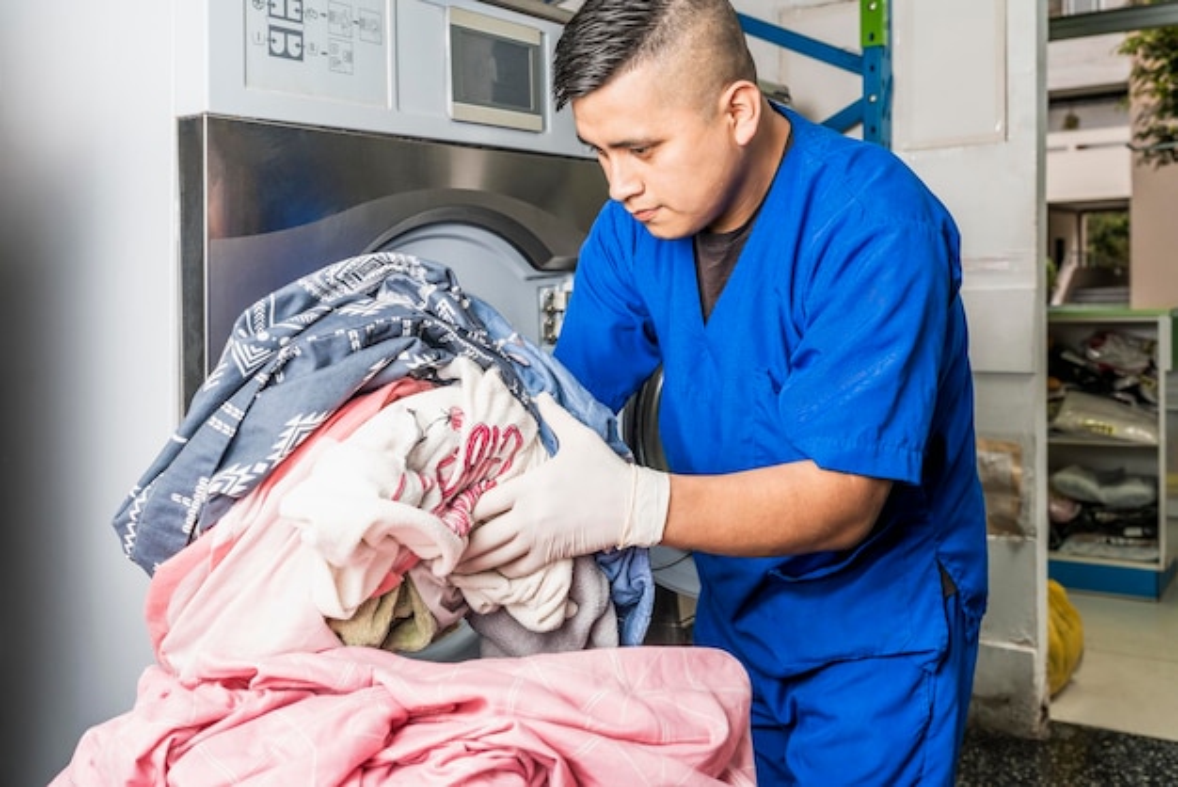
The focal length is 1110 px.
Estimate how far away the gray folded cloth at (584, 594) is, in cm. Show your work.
Opposite edges: (467, 619), (614, 603)
Physical size ≈ 14.1 cm
Size in pixels = √((614 − 467)² + (619 − 603)²) = 148 px
Distance from the camera = focal length × physical size ÷ size in pixels = 1110 × 14.1 ÷ 148 = 105.8 cm
